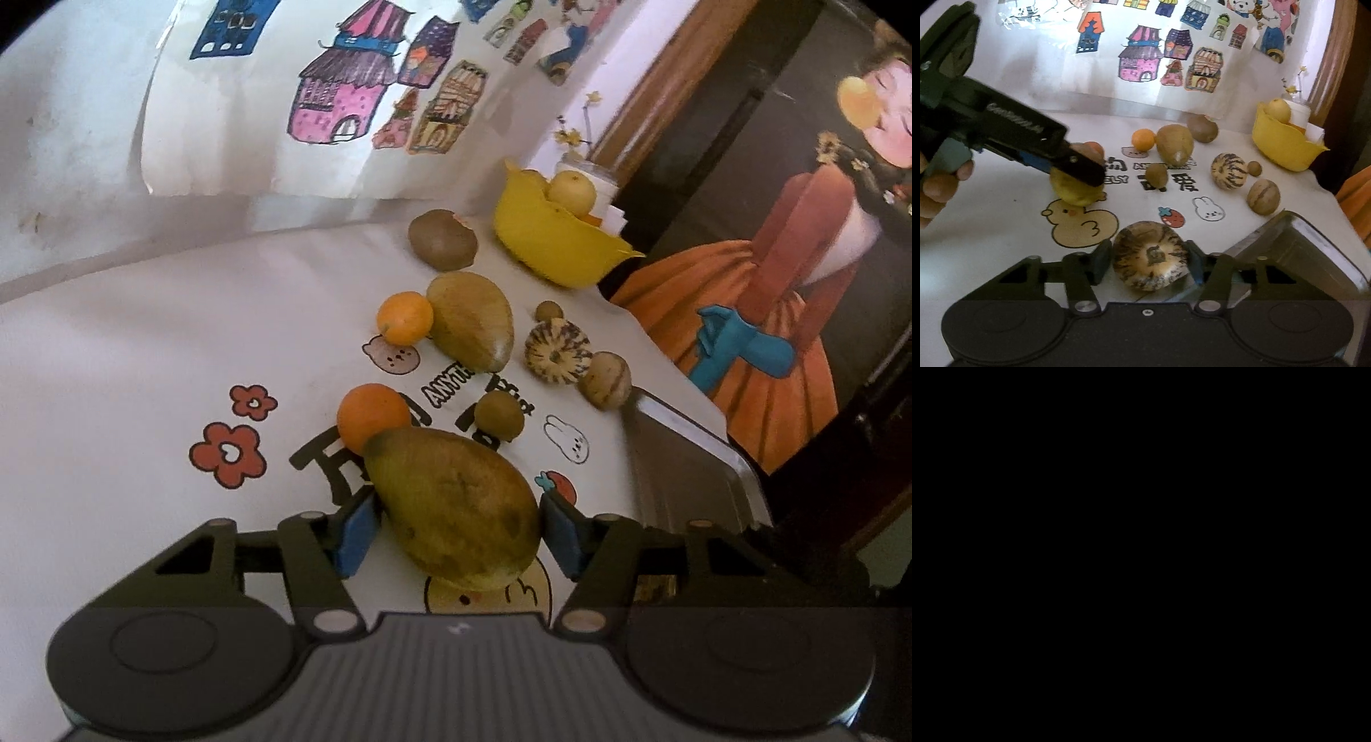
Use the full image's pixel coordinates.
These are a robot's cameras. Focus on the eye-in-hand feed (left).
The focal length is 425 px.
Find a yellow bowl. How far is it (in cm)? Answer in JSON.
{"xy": [560, 245], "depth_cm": 46.4}
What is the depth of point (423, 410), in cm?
23.1
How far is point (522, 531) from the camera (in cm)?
13.3
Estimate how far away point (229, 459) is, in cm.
14.7
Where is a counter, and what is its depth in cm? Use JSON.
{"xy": [113, 400], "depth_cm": 12.9}
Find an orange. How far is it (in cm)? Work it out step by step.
Position in the image: (373, 414)
Edge pixels: (338, 434), (399, 396)
Size in the image = sqrt((399 - 338)^2 + (434 - 396)^2) = 72 px
Actual size: about 3.2 cm
Distance from the camera = focal length * actual size / size in the image = 425 * 3.2 / 72 = 18.9 cm
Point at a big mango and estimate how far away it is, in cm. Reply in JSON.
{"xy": [456, 509], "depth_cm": 13.1}
